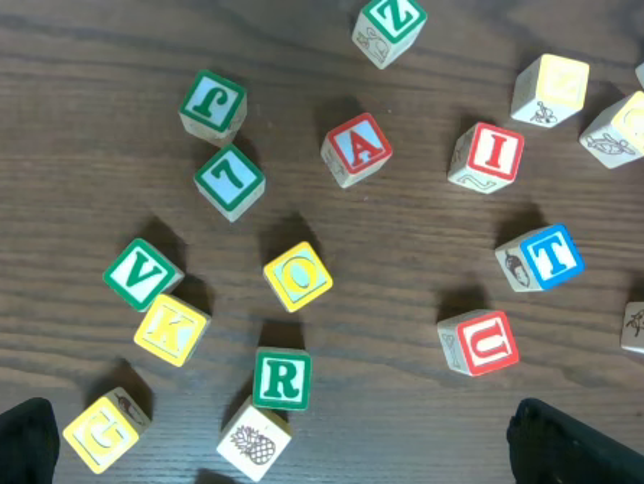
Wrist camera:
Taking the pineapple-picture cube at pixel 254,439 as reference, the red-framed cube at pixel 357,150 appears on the right side in the photo.
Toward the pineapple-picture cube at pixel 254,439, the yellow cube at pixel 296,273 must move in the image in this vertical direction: down.
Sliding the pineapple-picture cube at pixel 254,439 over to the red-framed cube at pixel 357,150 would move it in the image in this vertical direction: up.
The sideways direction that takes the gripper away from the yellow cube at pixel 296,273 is left.
